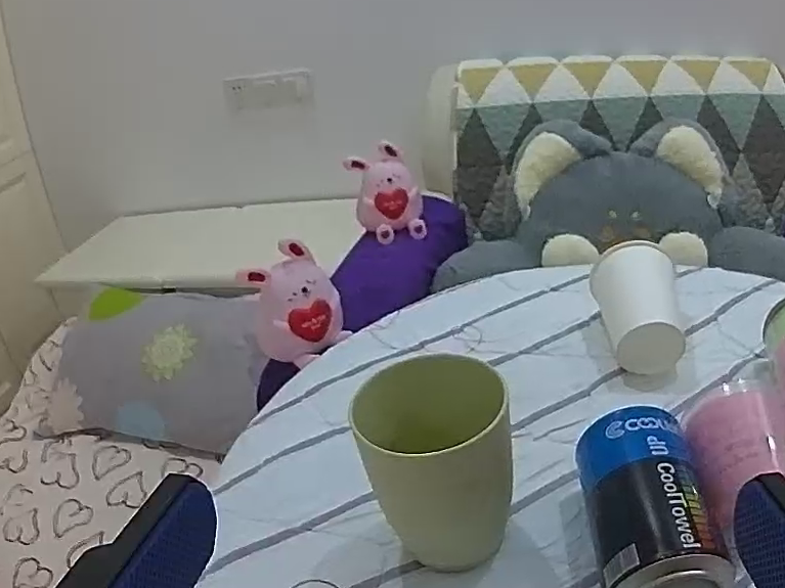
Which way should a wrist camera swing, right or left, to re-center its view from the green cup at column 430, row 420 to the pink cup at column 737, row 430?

right

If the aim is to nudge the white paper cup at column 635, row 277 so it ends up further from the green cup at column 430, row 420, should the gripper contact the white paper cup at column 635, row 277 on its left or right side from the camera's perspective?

left

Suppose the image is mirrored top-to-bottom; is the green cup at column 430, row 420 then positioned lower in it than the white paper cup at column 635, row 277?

no

